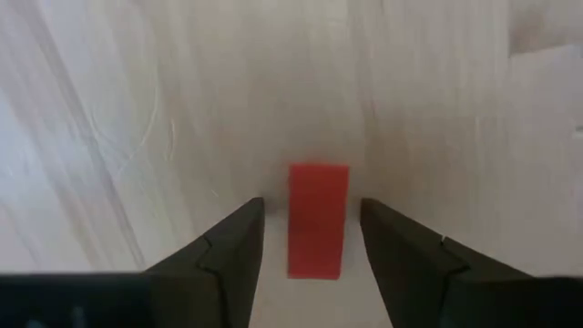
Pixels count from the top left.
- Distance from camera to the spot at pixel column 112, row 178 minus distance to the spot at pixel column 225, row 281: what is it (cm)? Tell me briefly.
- The spot at pixel column 112, row 178 is farther by 6.0 cm.
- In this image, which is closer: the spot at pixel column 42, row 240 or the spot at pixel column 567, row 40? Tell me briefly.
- Looks like the spot at pixel column 567, row 40.
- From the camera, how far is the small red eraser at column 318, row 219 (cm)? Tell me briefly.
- The small red eraser at column 318, row 219 sits about 10.9 cm away.
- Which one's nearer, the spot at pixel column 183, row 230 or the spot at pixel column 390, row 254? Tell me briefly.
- It's the spot at pixel column 390, row 254.
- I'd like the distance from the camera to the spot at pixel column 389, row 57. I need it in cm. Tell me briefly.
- 9.6 cm.
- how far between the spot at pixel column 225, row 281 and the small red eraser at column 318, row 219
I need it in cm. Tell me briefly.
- ~5.7 cm
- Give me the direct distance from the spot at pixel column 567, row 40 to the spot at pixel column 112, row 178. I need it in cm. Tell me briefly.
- About 16.4 cm.
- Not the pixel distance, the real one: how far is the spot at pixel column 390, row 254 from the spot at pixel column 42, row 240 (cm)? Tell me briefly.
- Best guess: 14.4 cm.
